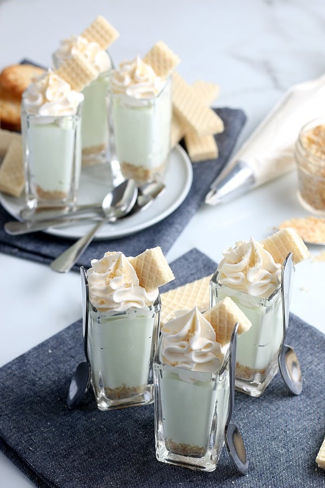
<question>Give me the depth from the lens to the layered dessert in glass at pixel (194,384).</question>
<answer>67.3 cm from the camera.</answer>
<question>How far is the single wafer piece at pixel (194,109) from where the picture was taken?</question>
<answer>Roughly 104.1 cm.</answer>
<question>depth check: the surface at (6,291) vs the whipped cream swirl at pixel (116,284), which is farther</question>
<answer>The surface at (6,291) is the more distant one.</answer>
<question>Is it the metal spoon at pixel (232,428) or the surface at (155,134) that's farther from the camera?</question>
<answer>That would be the surface at (155,134).</answer>
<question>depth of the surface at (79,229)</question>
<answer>About 93.3 cm.</answer>
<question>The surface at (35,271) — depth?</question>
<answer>90.3 cm, roughly.</answer>
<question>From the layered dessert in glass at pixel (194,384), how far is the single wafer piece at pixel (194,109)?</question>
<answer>Approximately 43.2 cm.</answer>
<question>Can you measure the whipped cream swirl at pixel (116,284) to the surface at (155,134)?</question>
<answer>Looks like 26.7 cm.</answer>
